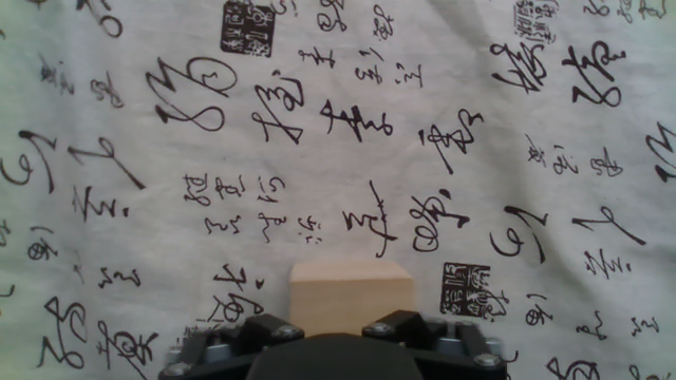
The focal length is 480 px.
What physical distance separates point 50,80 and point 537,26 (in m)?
0.29

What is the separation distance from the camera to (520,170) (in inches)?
11.50

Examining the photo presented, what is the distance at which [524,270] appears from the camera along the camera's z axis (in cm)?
29.3

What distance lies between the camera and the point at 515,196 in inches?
11.51

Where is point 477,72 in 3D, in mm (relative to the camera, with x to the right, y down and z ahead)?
(83, -69, 290)

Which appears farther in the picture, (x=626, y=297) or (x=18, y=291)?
(x=626, y=297)

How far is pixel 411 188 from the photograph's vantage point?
0.29 m

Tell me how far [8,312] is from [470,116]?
0.29 meters

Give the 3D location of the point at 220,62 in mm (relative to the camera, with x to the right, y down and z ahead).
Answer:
(-71, -72, 280)

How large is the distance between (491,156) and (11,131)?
0.918 ft

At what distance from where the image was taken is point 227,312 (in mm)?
282

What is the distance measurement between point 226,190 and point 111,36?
0.11m

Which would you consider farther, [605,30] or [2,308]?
[605,30]

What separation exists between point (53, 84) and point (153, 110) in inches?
2.22

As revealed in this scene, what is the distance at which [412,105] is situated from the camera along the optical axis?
28.9 cm

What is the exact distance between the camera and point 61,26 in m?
0.27

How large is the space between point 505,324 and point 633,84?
16.8 centimetres

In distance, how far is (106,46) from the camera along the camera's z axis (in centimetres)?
27.4

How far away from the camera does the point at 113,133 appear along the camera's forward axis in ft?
0.90

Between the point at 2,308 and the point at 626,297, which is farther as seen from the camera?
the point at 626,297

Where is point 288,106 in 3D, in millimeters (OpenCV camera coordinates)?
(-31, -47, 284)
